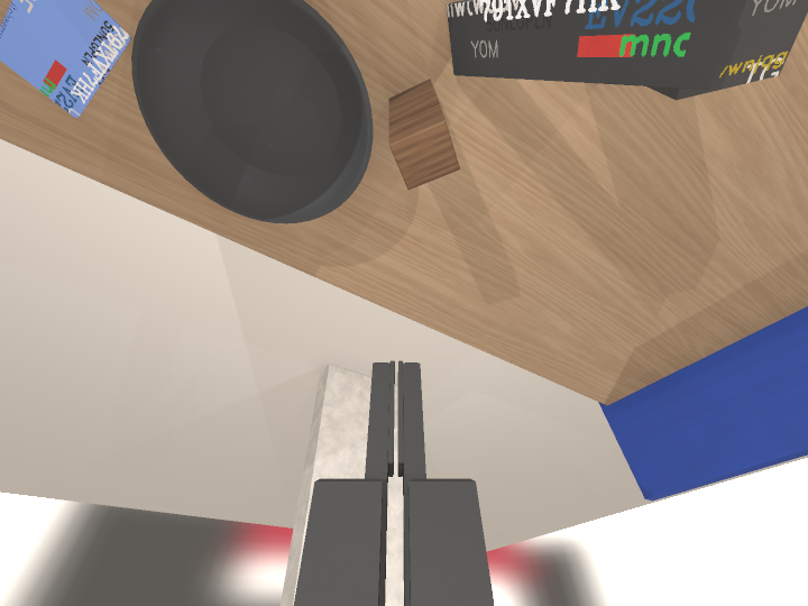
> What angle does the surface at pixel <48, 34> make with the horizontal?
0°
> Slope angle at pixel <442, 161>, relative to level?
0°
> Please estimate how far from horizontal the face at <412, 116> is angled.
90°
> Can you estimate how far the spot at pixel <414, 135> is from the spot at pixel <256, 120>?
0.152 meters
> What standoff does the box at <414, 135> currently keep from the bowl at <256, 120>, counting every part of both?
0.012 meters
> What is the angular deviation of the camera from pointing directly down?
44°
